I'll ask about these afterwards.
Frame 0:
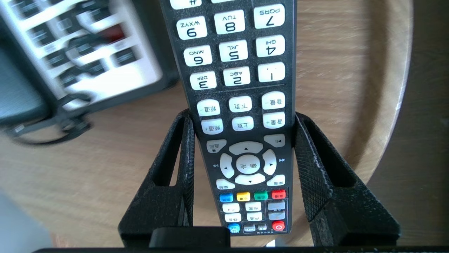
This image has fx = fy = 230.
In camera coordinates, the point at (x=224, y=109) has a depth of 12.3 centimetres.
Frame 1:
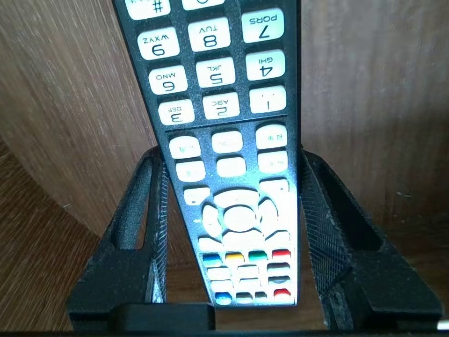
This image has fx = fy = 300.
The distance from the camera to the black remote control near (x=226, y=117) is 9.4 centimetres.
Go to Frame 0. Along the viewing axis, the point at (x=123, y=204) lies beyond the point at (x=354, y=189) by 13.5 centimetres.
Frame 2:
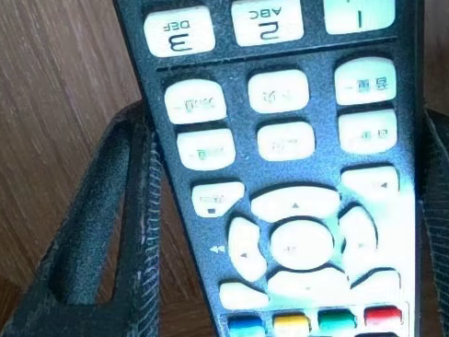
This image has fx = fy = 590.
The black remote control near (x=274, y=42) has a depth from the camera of 9.7 centimetres.
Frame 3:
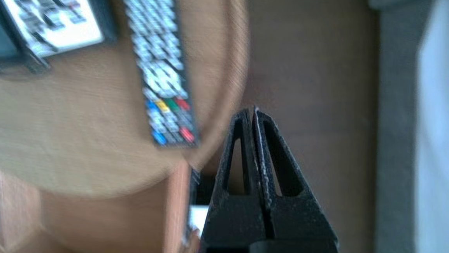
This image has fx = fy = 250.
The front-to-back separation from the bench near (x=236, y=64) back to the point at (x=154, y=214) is 16.9 centimetres.
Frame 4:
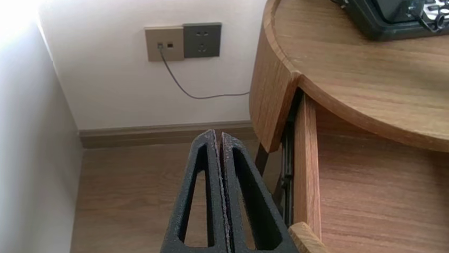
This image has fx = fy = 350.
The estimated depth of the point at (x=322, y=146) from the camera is 47.2 centimetres.
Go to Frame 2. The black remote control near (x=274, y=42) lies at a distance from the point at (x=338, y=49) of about 1.1 centimetres.
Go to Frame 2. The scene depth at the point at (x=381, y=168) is 10.6 centimetres.
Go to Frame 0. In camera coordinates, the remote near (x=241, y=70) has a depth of 11.3 centimetres.
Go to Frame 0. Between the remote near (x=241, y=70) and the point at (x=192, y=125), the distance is 4.0 centimetres.
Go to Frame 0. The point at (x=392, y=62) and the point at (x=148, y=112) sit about 17.3 centimetres from each other.
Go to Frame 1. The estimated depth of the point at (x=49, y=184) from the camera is 18.2 centimetres.
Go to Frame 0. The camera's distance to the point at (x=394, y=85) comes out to 13.7 centimetres.
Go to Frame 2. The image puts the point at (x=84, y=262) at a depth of 8.7 centimetres.
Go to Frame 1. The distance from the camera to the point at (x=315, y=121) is 16.6 centimetres.
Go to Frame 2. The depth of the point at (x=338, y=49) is 9.6 centimetres.
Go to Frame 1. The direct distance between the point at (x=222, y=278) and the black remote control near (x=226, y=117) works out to 7.2 centimetres.
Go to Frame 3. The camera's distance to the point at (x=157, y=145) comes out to 28.8 centimetres.
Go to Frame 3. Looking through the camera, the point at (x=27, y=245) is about 42.4 centimetres away.
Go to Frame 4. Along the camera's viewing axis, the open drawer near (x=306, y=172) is 37.1 centimetres out.
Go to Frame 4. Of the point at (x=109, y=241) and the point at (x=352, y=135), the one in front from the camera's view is the point at (x=352, y=135).
